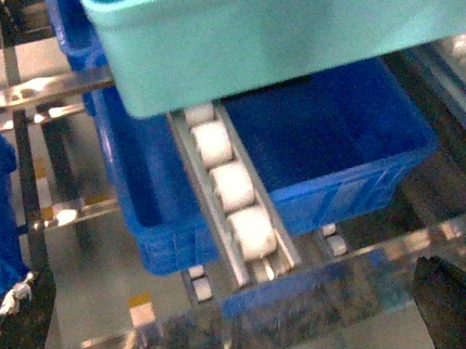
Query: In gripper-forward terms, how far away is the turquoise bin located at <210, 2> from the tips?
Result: 166 mm along the approach axis.
